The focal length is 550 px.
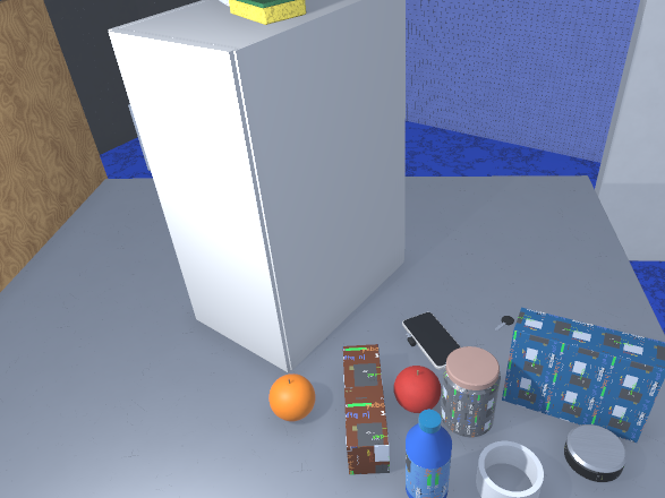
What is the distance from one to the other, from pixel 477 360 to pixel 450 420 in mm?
117

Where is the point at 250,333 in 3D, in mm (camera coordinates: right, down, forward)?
(-160, 166, 1071)

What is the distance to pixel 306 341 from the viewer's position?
1.071 metres

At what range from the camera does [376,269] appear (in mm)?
1212

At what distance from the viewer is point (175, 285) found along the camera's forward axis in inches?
51.39

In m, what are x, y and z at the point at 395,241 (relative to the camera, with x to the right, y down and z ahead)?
(0.143, -0.016, 1.243)

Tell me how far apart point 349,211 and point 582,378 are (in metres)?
0.488

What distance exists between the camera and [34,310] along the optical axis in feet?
4.163

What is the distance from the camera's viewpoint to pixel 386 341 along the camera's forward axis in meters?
1.108

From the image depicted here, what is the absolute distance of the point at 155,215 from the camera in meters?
1.576

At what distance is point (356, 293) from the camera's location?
1.172 m

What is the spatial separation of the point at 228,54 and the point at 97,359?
727 millimetres

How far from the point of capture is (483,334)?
43.45 inches

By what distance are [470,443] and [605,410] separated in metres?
0.217

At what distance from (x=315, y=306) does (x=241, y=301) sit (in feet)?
0.463

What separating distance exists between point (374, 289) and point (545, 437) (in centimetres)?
47.0

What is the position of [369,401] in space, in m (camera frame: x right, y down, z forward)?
(0.061, 0.250, 0.898)

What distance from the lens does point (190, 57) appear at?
2.475ft
